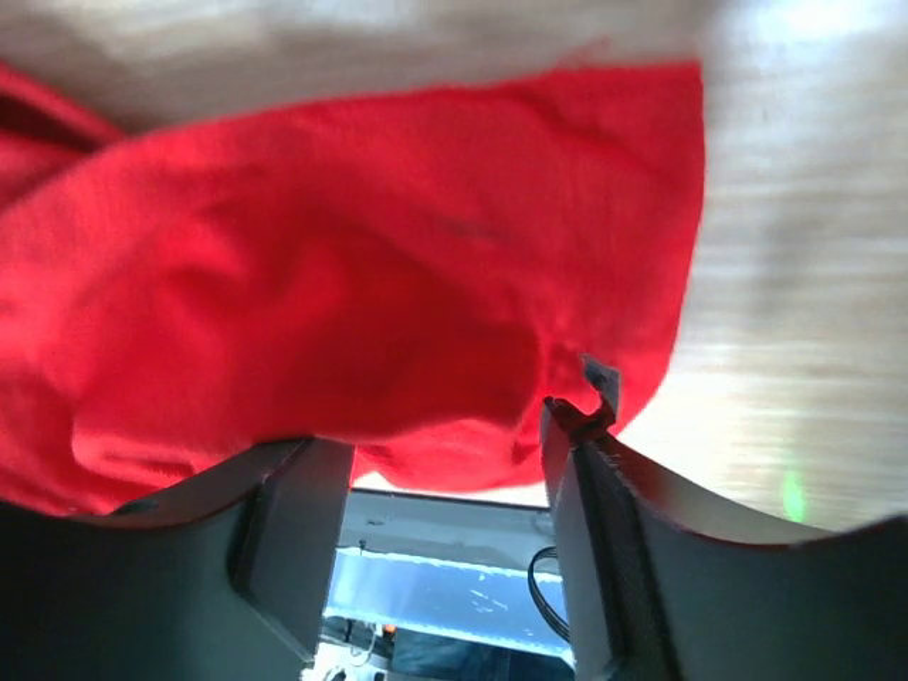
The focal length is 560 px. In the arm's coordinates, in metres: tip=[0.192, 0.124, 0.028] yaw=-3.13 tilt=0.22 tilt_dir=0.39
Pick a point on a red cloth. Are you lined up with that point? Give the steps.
Red cloth: pixel (376, 273)
Spot straight below the gripper: (460, 345)
Gap right in the image ≈ -0.016 m
Gap up in the image ≈ 0.042 m
Image right, in the arm's axes = (cos(yaw), sin(yaw)) = (cos(-3.13), sin(-3.13)) = (-1.000, -0.012)
Image up, in the arm's axes = (-sin(yaw), cos(yaw)) = (0.012, -1.000)
Move = gap right × image right + gap up × image up = -0.016 × (-1.000, -0.012) + 0.042 × (0.012, -1.000) = (0.017, -0.042) m
Target = tip + move = (0.192, 0.124) + (0.017, -0.042) = (0.209, 0.082) m
Length of the move = √(0.017² + (-0.042)²) = 0.045 m
Lined up (within 0.02 m)? 0.045 ≥ 0.02, so no
